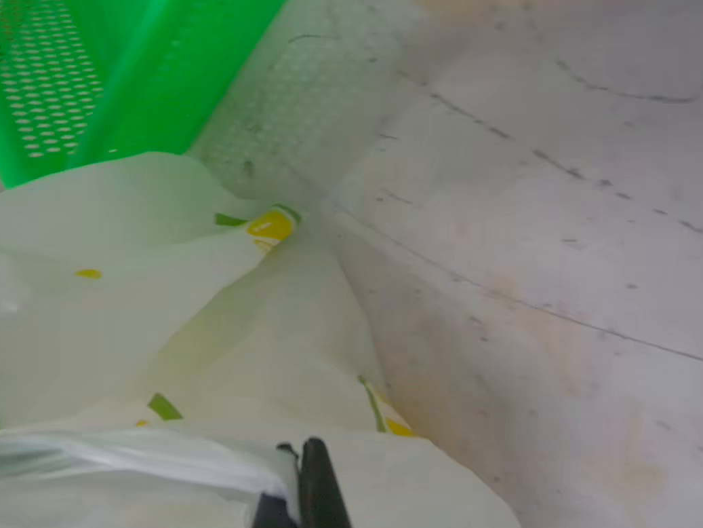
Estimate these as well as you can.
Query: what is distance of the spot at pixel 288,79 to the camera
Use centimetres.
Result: 25.5 cm.
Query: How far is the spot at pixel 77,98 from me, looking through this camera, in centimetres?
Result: 30.8 cm.
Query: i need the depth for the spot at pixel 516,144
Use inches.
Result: 7.8 in.
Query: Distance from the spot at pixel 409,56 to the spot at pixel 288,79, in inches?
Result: 3.0 in.
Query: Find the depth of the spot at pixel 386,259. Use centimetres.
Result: 23.5 cm.
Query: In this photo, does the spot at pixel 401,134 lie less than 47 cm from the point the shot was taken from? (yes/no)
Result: Yes.
